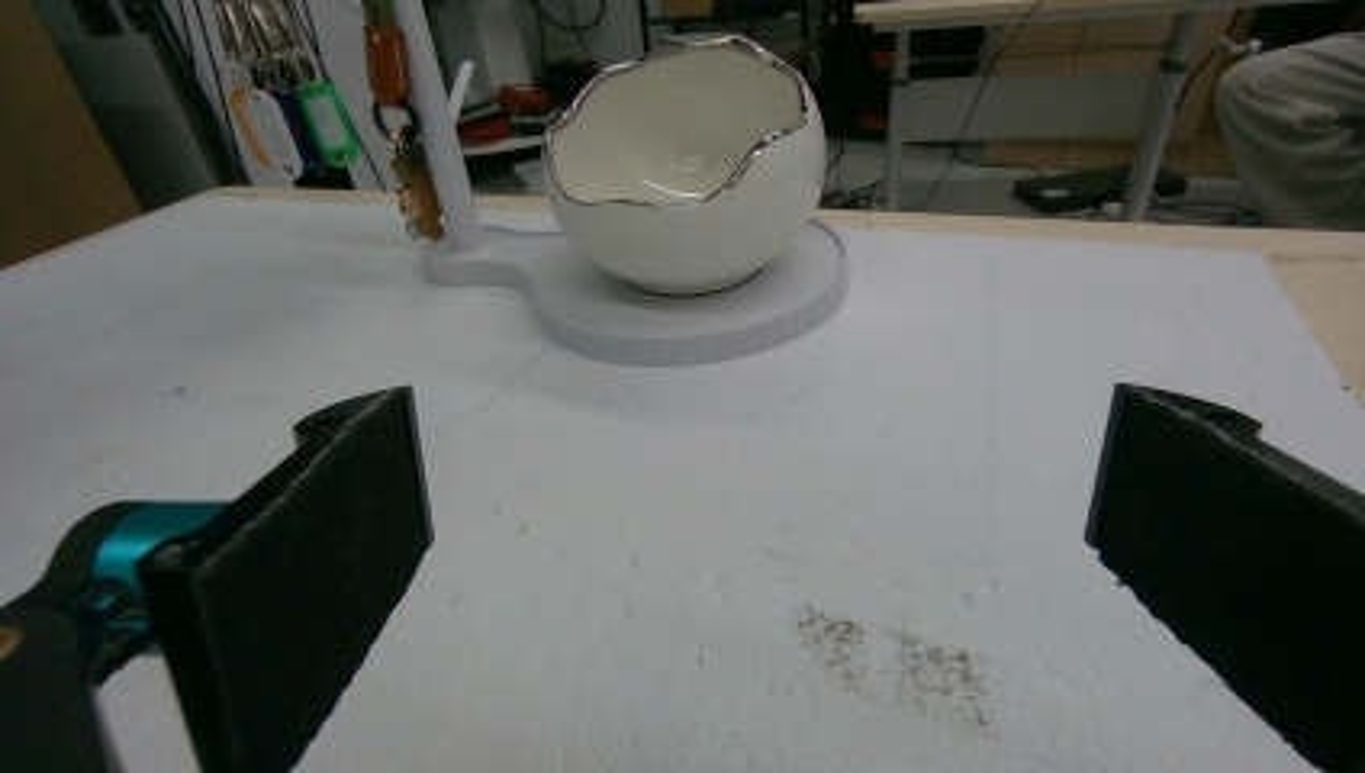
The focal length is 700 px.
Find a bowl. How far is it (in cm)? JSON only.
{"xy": [684, 143], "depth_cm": 37.9}
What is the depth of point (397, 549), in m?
0.083
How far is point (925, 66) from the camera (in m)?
1.778
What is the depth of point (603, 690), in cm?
18.8
